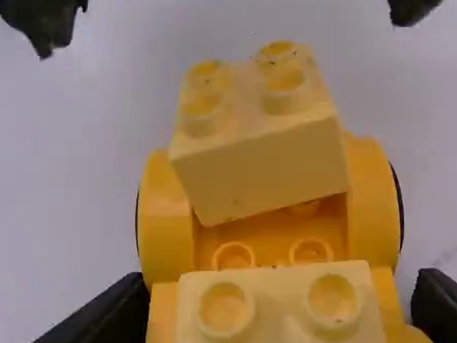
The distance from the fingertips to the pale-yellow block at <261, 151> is 0.039 m.
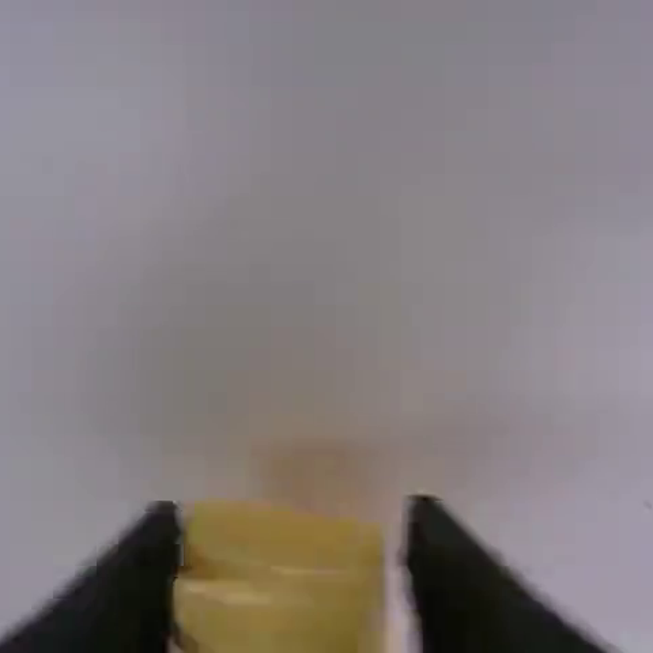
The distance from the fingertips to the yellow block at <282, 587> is 0.011 m.
